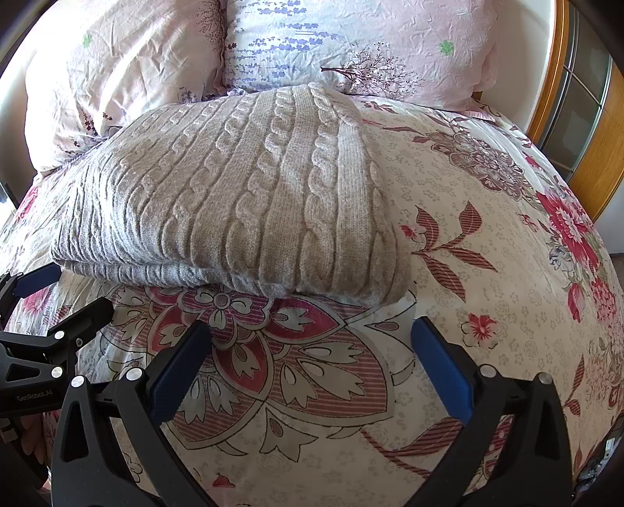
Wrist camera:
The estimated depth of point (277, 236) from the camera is 7.8cm.
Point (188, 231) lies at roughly 7.7cm from the camera.
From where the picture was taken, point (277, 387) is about 8.6cm away.
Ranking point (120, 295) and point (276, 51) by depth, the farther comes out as point (276, 51).
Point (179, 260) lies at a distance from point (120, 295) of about 6.7cm.
